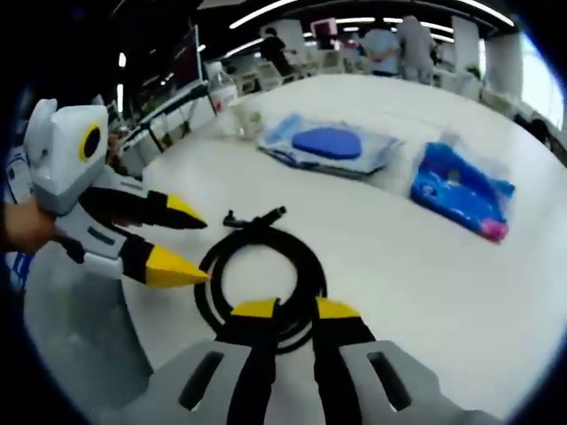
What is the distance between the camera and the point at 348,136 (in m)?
0.244

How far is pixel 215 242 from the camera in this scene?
0.184m

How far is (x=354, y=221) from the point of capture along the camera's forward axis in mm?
165

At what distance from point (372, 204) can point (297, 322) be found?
0.129 meters

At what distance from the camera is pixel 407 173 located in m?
0.193

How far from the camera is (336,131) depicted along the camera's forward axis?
0.860ft

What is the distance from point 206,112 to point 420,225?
6.728 ft

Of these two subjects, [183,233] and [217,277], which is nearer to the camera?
[217,277]

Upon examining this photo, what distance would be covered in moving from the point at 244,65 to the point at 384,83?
15.525 feet

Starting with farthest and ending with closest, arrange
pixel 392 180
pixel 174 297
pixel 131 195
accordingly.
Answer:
1. pixel 392 180
2. pixel 174 297
3. pixel 131 195

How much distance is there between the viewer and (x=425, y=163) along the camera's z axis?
0.158 m

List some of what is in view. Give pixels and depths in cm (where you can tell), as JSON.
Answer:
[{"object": "coiled black cable", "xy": [261, 274]}, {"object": "blue lid", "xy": [332, 143], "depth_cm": 23.9}, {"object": "blue packet", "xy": [461, 193]}]

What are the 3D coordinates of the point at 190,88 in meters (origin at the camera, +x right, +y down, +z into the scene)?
(-0.338, -0.429, 0.454)

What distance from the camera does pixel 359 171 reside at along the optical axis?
192 millimetres

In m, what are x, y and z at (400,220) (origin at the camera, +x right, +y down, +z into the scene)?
(0.101, 0.004, 0.155)

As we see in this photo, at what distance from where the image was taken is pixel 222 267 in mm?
155

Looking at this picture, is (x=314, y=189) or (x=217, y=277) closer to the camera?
(x=217, y=277)

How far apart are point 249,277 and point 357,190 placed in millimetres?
137
